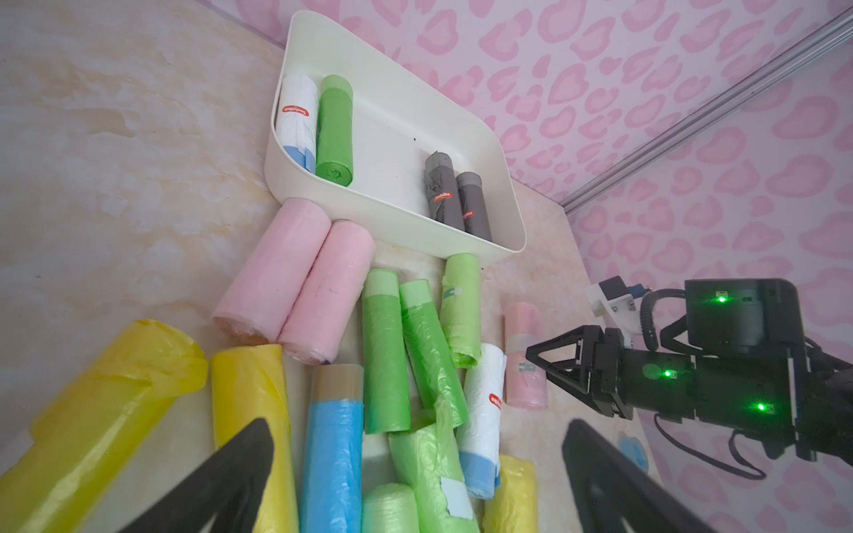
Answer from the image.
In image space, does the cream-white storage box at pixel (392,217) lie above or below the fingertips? above
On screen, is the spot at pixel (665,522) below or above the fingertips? below
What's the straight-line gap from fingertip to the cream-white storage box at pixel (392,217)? 25.4 centimeters
